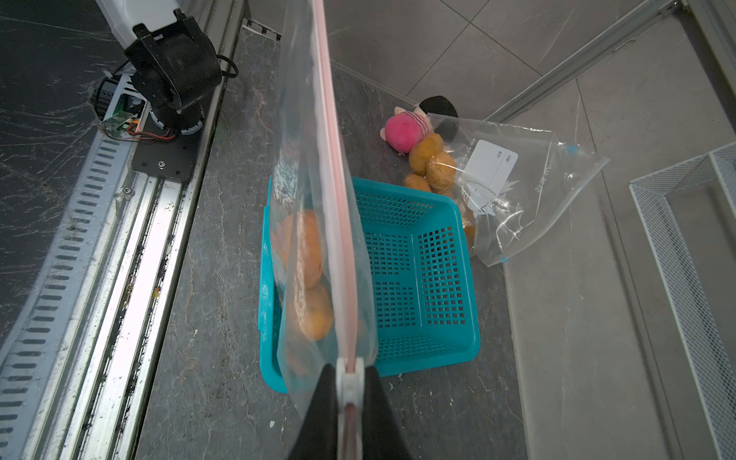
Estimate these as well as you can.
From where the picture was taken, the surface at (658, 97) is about nineteen inches away.
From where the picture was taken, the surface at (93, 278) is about twelve inches away.
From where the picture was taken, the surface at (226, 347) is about fourteen inches away.
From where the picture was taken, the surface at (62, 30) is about fourteen inches away.
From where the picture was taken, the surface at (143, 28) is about eleven inches away.
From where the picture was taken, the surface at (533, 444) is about twenty-two inches away.
